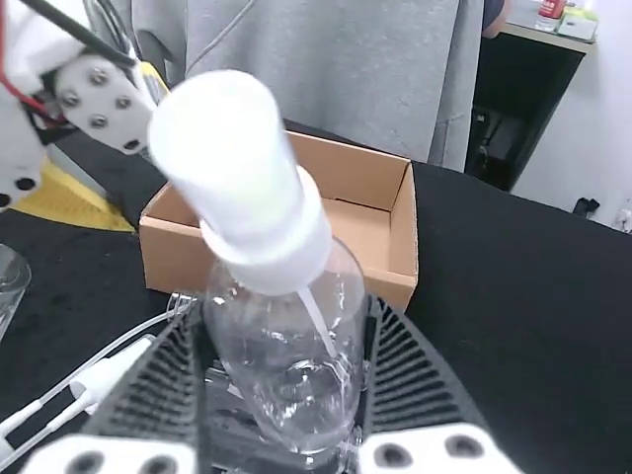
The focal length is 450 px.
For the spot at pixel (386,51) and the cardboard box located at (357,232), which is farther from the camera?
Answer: The spot at pixel (386,51).
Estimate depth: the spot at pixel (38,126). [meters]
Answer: 0.130 meters.
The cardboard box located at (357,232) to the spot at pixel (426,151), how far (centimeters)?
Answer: 31.5 centimeters.
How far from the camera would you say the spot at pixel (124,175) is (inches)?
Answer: 14.1 inches.
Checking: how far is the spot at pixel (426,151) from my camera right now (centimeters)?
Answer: 61.6 centimeters.
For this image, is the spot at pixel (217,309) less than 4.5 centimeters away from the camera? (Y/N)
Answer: N.
